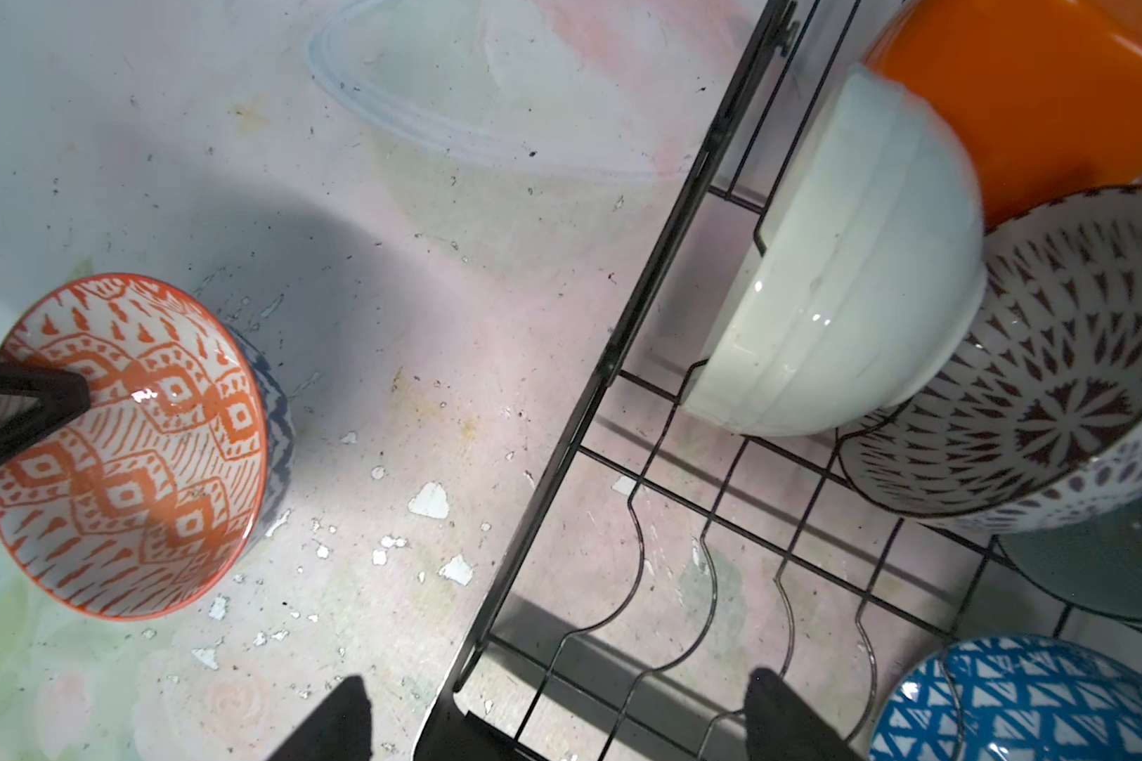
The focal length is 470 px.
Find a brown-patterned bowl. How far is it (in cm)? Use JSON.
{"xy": [1062, 413], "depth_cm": 17.1}
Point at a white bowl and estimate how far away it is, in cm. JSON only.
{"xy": [846, 313], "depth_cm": 13.1}
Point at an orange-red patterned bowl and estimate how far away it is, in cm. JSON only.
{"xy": [125, 506], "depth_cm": 20.4}
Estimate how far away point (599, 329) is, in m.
0.25
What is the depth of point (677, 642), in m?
0.23
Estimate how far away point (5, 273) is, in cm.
28.6
